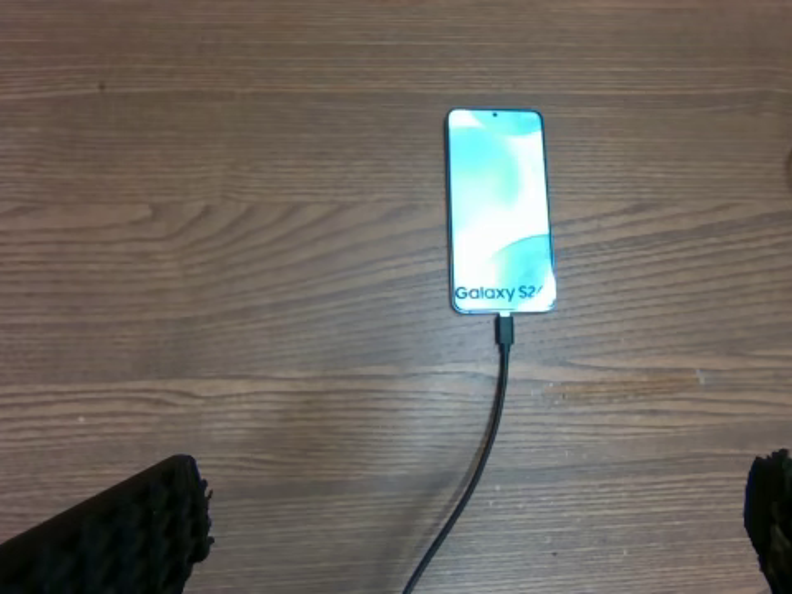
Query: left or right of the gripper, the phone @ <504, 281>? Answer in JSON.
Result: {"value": "right"}
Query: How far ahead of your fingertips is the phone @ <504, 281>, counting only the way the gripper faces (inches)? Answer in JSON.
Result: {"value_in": 11.1}
